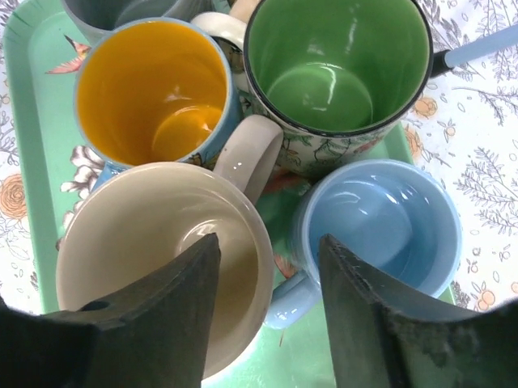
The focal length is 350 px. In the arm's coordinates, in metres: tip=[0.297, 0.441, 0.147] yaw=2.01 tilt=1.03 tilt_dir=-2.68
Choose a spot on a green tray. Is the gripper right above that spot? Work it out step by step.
Green tray: at (284, 361)
Where the gripper would land: (267, 240)
Error right in the picture ≈ 0.007 m
Error up in the picture ≈ -0.088 m
Picture right, in the arm's axes = (cos(yaw), sin(yaw)) = (cos(2.01), sin(2.01)) = (-0.425, 0.905)
Picture up, in the arm's axes = (-sin(yaw), cos(yaw)) = (-0.905, -0.425)
Move = error right * picture right + error up * picture up = 0.007 * (-0.425, 0.905) + (-0.088) * (-0.905, -0.425) = (0.077, 0.044) m
New position = tip + move = (0.297, 0.441) + (0.077, 0.044) = (0.374, 0.485) m
Distance to move = sqrt(0.077^2 + 0.044^2) = 0.089 m
Lined up (within 0.02 m)? 0.089 >= 0.02, so no
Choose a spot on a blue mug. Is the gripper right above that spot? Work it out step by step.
Blue mug: at (155, 82)
Where the gripper would land: (267, 240)
Error right in the picture ≈ -0.077 m
Error up in the picture ≈ 0.107 m
Picture right, in the arm's axes = (cos(yaw), sin(yaw)) = (cos(2.01), sin(2.01)) = (-0.425, 0.905)
Picture up, in the arm's axes = (-sin(yaw), cos(yaw)) = (-0.905, -0.425)
Move = error right * picture right + error up * picture up = -0.077 * (-0.425, 0.905) + 0.107 * (-0.905, -0.425) = (-0.064, -0.115) m
New position = tip + move = (0.297, 0.441) + (-0.064, -0.115) = (0.233, 0.326) m
Distance to move = sqrt((-0.064)^2 + (-0.115)^2) = 0.132 m
Lined up (within 0.02 m)? 0.132 >= 0.02, so no
